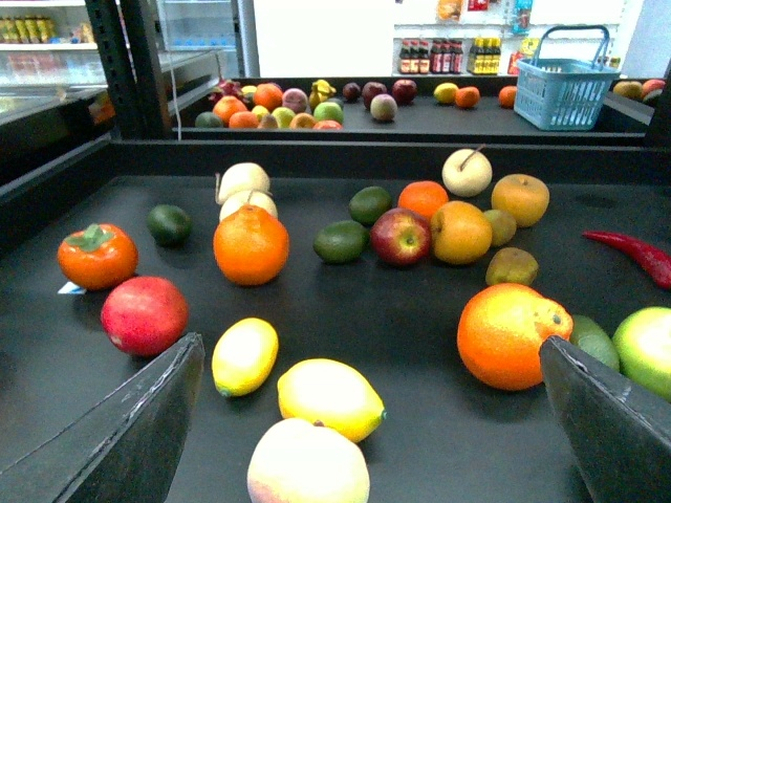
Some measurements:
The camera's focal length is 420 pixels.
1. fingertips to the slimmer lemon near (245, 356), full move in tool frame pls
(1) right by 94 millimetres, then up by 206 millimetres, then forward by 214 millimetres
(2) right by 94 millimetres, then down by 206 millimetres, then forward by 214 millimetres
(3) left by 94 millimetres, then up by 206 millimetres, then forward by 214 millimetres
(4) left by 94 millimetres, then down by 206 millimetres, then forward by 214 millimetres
(4) left by 94 millimetres, then down by 206 millimetres, then forward by 214 millimetres
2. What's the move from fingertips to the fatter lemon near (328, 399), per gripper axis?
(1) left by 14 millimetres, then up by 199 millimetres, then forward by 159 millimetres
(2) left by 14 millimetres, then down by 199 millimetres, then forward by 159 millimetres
(2) left by 14 millimetres, then down by 199 millimetres, then forward by 159 millimetres
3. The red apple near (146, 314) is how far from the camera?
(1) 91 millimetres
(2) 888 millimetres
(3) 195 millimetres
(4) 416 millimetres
(4) 416 millimetres
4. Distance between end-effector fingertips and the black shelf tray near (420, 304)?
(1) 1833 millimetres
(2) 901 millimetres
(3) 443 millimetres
(3) 443 millimetres
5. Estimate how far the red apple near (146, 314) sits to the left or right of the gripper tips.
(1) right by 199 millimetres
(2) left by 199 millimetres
(2) left by 199 millimetres
